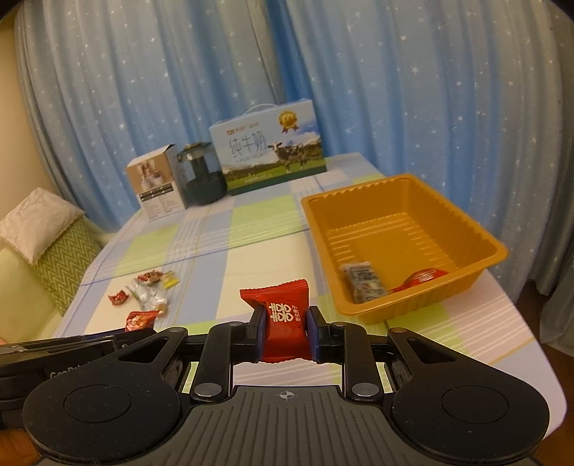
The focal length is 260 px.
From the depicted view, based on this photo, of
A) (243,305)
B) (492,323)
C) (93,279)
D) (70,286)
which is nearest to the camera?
(492,323)

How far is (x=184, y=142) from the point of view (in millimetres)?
945

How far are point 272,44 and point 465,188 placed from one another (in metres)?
0.85

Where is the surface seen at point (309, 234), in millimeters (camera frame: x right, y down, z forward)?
(42, -24, 476)

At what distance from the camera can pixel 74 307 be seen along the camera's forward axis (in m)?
0.46

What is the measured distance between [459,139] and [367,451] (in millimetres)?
1000

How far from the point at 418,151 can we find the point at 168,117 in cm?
93.1

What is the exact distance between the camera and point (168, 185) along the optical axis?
2.245ft

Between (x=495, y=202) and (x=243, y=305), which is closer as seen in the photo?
(x=243, y=305)

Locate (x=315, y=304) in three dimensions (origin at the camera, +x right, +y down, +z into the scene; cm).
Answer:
(3.8, 7.2, 34.3)

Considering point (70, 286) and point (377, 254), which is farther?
point (70, 286)

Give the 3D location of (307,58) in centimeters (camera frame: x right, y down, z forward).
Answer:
(6.5, -56.7, 65.8)

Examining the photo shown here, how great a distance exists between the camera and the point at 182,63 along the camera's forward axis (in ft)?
2.44

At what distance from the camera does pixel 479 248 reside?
0.27 metres

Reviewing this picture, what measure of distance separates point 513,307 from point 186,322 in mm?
447

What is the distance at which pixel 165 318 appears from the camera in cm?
38.1

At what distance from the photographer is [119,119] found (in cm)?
91.6

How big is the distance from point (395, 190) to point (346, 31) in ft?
1.90

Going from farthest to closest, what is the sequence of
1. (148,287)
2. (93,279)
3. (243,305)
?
(93,279)
(148,287)
(243,305)

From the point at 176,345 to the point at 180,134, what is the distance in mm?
1045

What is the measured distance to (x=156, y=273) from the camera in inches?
18.52

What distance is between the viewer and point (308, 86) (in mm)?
748
